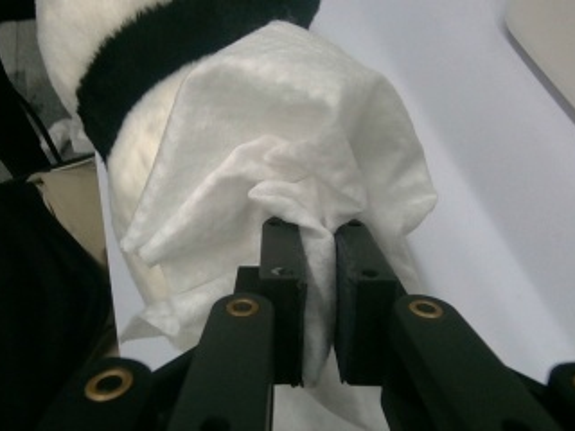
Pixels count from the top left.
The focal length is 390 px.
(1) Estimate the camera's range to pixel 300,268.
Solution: Close to 79 mm.
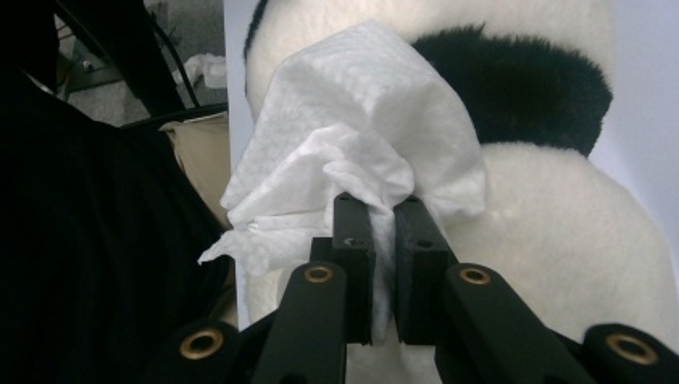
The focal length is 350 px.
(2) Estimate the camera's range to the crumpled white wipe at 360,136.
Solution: Close to 92 mm.
